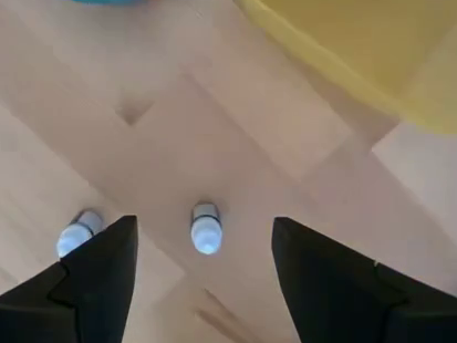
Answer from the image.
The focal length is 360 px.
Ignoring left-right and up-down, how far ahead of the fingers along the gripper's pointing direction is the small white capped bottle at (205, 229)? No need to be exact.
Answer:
Around 3 in forward.
